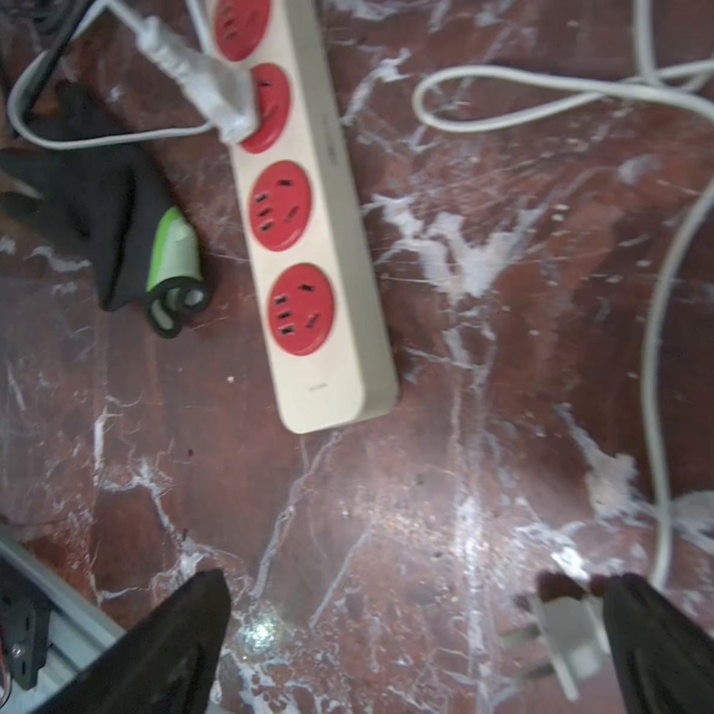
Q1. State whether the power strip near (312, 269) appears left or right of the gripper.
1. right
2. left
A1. 2

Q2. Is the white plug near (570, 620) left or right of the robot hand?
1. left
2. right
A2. 2

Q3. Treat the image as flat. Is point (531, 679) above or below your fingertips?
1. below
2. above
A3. 1

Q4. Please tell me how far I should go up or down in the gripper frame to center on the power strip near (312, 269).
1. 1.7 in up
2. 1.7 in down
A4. 1

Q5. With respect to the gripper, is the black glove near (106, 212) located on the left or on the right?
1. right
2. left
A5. 2

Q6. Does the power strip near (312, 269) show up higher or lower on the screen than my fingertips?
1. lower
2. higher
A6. 2

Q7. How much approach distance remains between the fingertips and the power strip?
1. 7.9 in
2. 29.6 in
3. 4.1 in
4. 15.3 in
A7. 3

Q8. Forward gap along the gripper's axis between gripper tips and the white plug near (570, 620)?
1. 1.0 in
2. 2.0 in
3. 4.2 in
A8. 1

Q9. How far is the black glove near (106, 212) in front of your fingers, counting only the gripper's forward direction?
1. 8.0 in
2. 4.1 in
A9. 1

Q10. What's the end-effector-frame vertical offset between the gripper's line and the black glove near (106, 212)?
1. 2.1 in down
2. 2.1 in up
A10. 2

